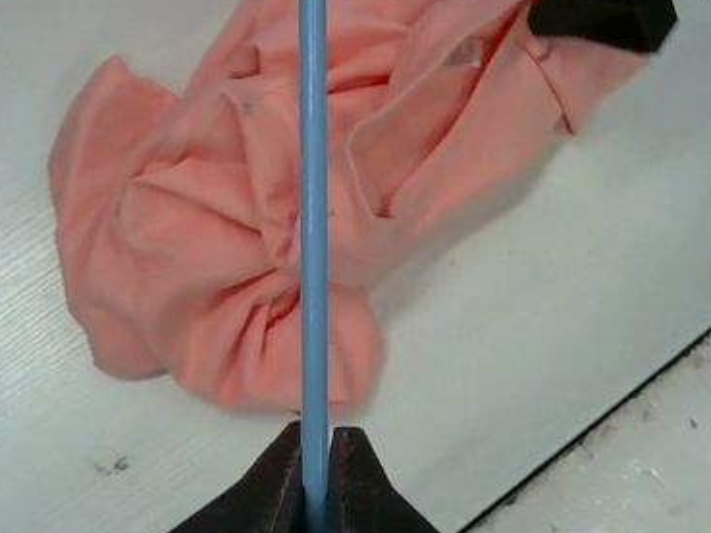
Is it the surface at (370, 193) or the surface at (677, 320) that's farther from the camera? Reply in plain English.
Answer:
Between the surface at (370, 193) and the surface at (677, 320), the greater distance from the camera belongs to the surface at (677, 320).
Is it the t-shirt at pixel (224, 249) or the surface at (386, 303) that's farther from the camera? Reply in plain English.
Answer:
Between the t-shirt at pixel (224, 249) and the surface at (386, 303), the greater distance from the camera belongs to the surface at (386, 303).
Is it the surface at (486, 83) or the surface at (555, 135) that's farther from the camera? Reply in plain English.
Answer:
Between the surface at (486, 83) and the surface at (555, 135), the greater distance from the camera belongs to the surface at (555, 135).
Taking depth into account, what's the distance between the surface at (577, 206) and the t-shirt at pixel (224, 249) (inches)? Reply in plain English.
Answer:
The vector from the surface at (577, 206) to the t-shirt at pixel (224, 249) has a length of 8.6 inches.
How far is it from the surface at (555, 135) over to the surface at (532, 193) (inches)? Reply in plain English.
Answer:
The surface at (555, 135) and the surface at (532, 193) are 1.6 inches apart.
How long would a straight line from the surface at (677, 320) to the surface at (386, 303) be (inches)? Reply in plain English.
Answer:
A string stretched from the surface at (677, 320) to the surface at (386, 303) would measure 6.9 inches.
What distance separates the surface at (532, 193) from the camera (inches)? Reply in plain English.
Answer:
Relative to the camera, the surface at (532, 193) sits at a depth of 17.8 inches.
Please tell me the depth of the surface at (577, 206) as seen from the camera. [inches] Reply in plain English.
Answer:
The surface at (577, 206) lies at roughly 17.9 inches from the camera.
